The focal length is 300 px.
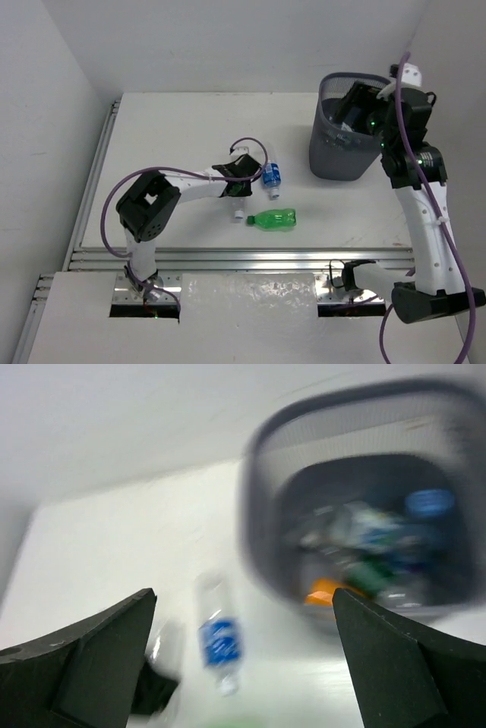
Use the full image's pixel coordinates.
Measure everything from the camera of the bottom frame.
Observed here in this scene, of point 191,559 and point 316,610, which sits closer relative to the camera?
point 316,610

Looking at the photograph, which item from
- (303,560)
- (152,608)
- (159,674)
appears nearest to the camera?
(152,608)

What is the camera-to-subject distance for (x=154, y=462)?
0.754 m

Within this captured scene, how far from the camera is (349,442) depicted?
1.230 feet

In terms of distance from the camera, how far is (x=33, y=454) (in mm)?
727

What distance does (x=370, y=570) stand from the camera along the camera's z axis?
0.464m

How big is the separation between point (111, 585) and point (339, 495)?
1.766 ft

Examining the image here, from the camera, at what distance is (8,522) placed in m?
0.933

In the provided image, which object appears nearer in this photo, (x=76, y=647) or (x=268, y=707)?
(x=76, y=647)

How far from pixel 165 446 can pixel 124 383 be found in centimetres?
16.5

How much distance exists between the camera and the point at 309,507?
463mm

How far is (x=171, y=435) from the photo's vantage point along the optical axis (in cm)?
67.8

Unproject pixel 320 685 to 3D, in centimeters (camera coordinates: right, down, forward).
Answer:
(11.9, 22.2, 47.7)

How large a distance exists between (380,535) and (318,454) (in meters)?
0.161

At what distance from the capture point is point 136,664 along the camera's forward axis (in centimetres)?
12.5

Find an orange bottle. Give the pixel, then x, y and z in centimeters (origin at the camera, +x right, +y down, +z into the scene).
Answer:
(323, 591), at (12.3, 6.9, 48.0)

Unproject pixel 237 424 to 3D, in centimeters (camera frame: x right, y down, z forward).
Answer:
(-2.1, -27.2, 65.4)

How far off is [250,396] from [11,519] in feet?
2.822
